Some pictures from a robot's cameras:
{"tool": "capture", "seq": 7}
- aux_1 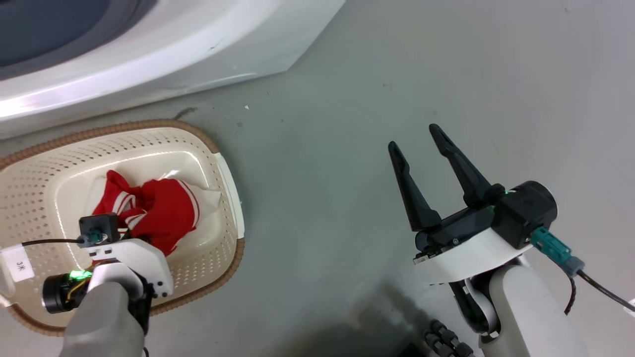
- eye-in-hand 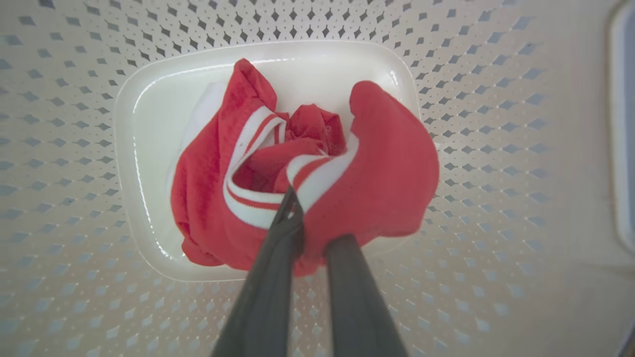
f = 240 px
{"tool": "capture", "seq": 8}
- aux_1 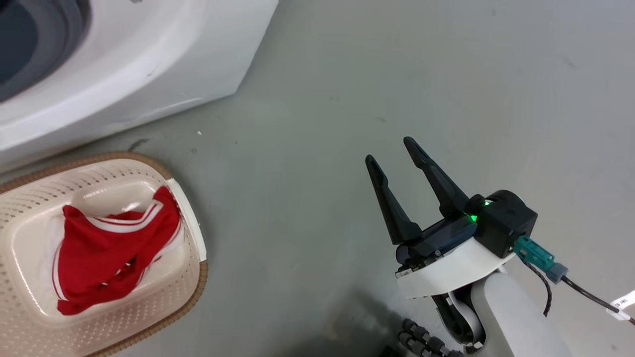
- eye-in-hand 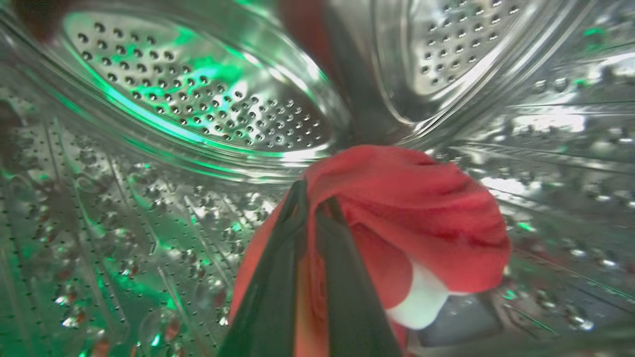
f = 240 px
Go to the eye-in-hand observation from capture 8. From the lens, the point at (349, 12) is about 22.2 cm away.
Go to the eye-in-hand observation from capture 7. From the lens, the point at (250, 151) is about 15.9 cm away.
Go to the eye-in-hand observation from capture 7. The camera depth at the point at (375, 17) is 16.7 cm.
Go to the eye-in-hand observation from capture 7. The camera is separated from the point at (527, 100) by 12.5 cm.
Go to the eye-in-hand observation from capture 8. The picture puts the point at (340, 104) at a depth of 30.1 cm.
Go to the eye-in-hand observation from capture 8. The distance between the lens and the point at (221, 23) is 22.9 cm.
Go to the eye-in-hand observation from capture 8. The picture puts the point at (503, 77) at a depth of 24.9 cm.
